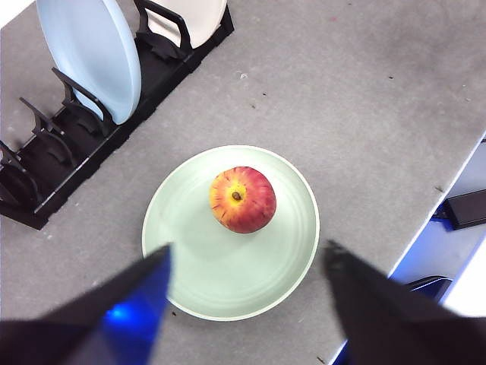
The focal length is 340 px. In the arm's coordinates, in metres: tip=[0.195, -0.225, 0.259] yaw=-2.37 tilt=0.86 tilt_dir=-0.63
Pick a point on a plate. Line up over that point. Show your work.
Plate: at (230, 275)
Spot straight below the gripper: (297, 325)
Gap right in the image ≈ -0.070 m
Gap up in the image ≈ 0.051 m
Image right, in the arm's axes = (cos(yaw), sin(yaw)) = (cos(-2.37), sin(-2.37)) = (-0.717, -0.697)
Image up, in the arm's axes = (-sin(yaw), cos(yaw)) = (0.697, -0.717)
Move = gap right * image right + gap up * image up = -0.070 * (-0.717, -0.697) + 0.051 * (0.697, -0.717) = (0.086, 0.012) m
Goal = tip + move = (0.195, -0.225) + (0.086, 0.012) = (0.281, -0.213) m
Length of the move = sqrt(0.086^2 + 0.012^2) = 0.087 m
Lined up before moving (within 0.02 m)? 0.087 >= 0.02, so no
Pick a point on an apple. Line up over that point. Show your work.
Apple: at (241, 194)
Spot straight below the gripper: (297, 325)
Gap right in the image ≈ -0.046 m
Gap up in the image ≈ 0.125 m
Image right, in the arm's axes = (cos(yaw), sin(yaw)) = (cos(-2.37), sin(-2.37)) = (-0.717, -0.697)
Image up, in the arm's axes = (-sin(yaw), cos(yaw)) = (0.697, -0.717)
Move = gap right * image right + gap up * image up = -0.046 * (-0.717, -0.697) + 0.125 * (0.697, -0.717) = (0.120, -0.058) m
Goal = tip + move = (0.195, -0.225) + (0.120, -0.058) = (0.315, -0.283) m
Length of the move = sqrt(0.120^2 + (-0.058)^2) = 0.133 m
Lined up before moving (within 0.02 m)? 0.133 >= 0.02, so no
